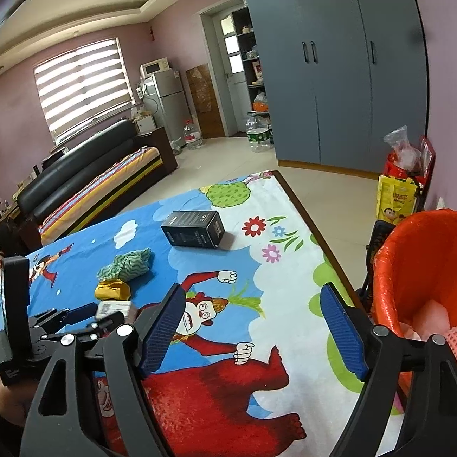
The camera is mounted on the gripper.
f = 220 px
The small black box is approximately 2 inches in width.
